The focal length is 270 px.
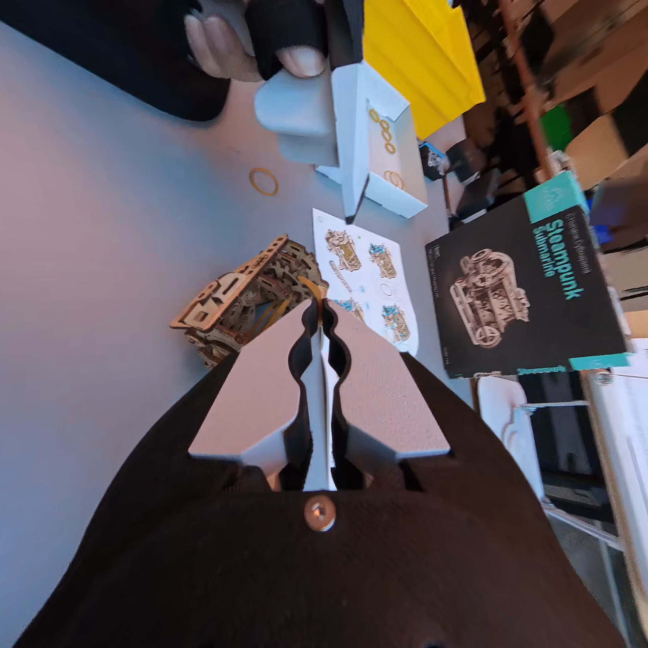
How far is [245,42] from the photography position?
0.155 metres

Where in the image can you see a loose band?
(263, 181)

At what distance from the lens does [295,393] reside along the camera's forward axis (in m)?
0.080

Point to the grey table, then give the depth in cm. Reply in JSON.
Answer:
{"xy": [87, 210], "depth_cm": 16.9}

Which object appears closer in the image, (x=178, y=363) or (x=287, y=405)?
(x=287, y=405)

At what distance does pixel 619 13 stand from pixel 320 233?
9.099 metres

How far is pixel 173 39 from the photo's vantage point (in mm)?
163

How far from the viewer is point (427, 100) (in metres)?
0.415

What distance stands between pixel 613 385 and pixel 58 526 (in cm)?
46.0

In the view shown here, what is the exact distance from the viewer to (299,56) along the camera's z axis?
5.13 inches

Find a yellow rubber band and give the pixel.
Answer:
[315,292]

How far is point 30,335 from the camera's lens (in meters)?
0.142

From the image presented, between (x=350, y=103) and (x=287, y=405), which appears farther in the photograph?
(x=350, y=103)

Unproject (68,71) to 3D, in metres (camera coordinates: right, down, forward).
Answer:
(-0.170, -0.168, 0.181)

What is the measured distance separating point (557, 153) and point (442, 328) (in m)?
1.975

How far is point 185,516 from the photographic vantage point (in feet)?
0.163

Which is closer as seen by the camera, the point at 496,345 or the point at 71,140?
the point at 71,140

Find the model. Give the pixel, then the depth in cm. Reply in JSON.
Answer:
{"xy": [245, 301], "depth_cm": 15.9}

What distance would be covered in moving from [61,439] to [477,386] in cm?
45.8

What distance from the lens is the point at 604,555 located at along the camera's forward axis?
2.687m

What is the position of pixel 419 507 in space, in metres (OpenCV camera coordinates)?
(0.018, 0.034, 0.051)
